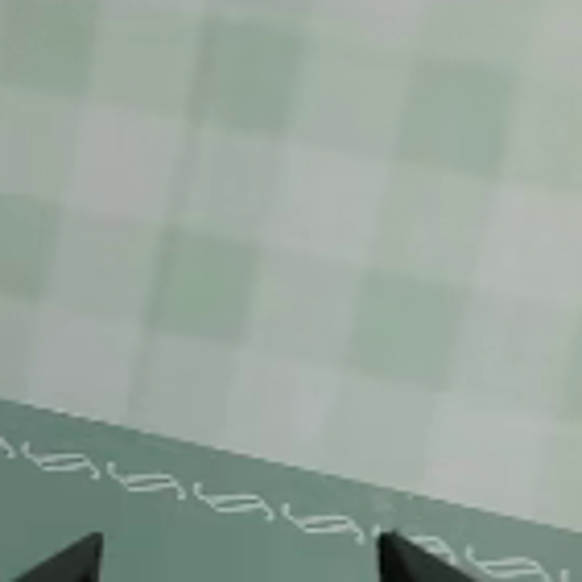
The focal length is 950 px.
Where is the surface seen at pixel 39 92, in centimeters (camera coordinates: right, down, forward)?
(-9.7, -7.6, 36.7)

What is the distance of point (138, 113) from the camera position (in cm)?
36.4

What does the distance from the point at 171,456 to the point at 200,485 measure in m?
0.016

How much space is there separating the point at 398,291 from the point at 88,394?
12.6 cm

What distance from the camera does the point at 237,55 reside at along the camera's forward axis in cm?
36.2

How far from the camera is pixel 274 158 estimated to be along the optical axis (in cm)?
36.1

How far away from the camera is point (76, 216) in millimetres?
366

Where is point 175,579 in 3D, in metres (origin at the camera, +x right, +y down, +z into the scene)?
(-0.045, 0.114, 0.363)

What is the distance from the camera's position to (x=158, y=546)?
1.192ft

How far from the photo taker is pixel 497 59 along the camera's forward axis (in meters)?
0.355

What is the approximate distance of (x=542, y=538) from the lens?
0.354 m

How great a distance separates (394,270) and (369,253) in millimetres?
11

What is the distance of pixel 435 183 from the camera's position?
1.170 ft

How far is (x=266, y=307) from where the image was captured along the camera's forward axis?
36.1 centimetres

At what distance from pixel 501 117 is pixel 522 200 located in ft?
0.101

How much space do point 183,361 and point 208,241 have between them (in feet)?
0.154

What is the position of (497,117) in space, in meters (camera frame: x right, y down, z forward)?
(0.074, -0.062, 0.355)

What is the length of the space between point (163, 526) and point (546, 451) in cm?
14.9
